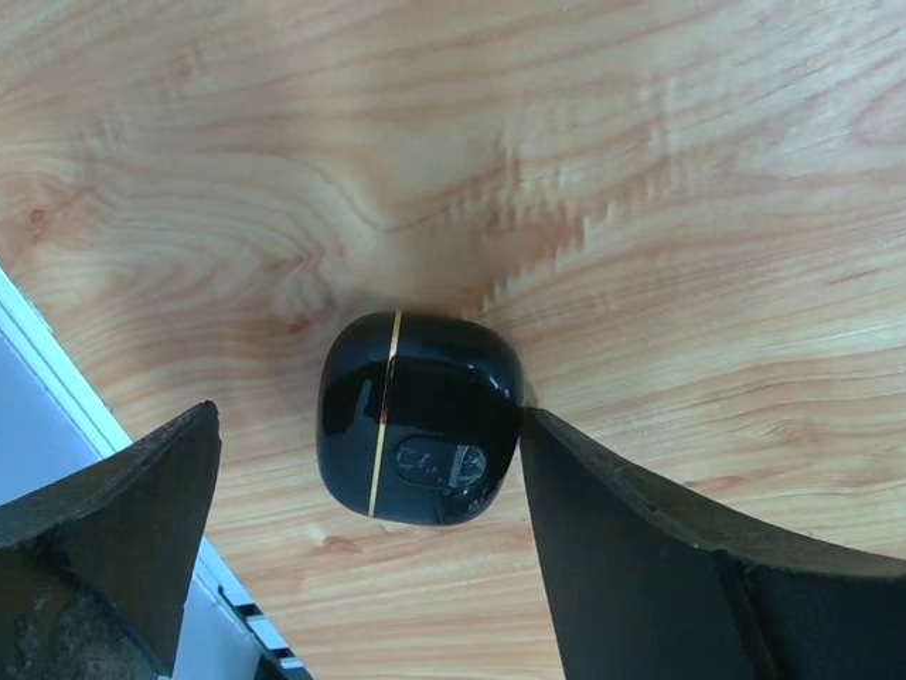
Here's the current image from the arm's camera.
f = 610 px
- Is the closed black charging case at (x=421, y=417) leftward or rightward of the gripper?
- Right
